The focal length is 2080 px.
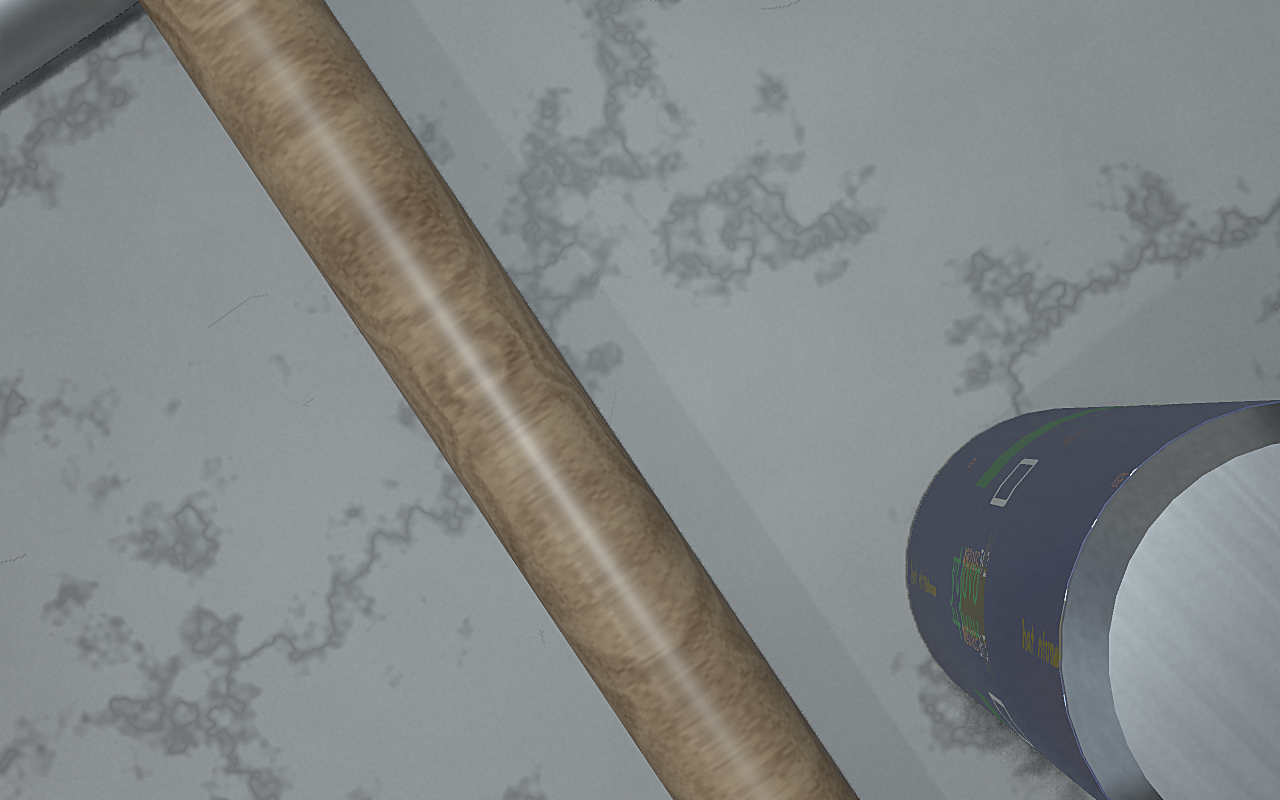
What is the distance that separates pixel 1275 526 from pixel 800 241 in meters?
0.145

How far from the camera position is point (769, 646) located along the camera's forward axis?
34.8cm

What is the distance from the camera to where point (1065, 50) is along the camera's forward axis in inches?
13.76

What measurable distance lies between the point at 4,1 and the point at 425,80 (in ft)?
0.225

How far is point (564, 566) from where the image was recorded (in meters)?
0.324

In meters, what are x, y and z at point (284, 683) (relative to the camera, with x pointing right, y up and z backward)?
(-0.060, -0.048, -0.348)

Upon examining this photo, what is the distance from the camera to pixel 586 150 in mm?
349

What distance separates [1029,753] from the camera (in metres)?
0.348

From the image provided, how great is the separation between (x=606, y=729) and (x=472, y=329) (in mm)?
74

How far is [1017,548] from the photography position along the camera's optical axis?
0.827ft

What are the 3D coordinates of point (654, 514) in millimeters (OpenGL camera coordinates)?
(2, -18, -329)

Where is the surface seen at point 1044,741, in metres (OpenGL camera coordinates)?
(0.048, -0.041, -0.248)

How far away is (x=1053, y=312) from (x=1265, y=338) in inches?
1.41

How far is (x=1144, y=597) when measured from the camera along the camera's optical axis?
21.5 cm

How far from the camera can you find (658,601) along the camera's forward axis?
323 mm

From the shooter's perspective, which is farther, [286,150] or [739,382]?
[739,382]

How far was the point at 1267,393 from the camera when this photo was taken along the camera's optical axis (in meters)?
0.349

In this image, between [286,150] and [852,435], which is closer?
[286,150]

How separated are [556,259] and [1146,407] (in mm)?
114
